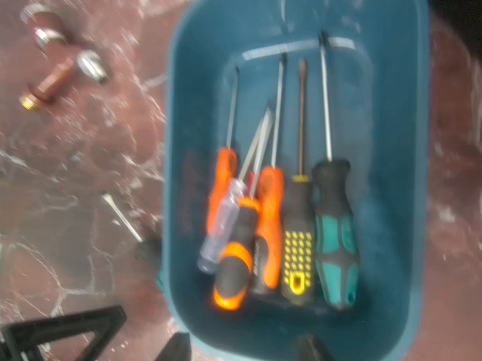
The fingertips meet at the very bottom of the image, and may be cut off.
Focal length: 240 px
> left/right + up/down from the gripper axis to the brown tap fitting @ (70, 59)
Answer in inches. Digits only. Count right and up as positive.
-7.7, 4.2
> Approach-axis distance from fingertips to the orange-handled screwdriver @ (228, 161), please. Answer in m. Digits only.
0.148
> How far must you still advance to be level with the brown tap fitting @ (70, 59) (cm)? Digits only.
24.6
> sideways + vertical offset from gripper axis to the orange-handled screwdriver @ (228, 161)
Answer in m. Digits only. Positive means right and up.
-0.015, 0.026
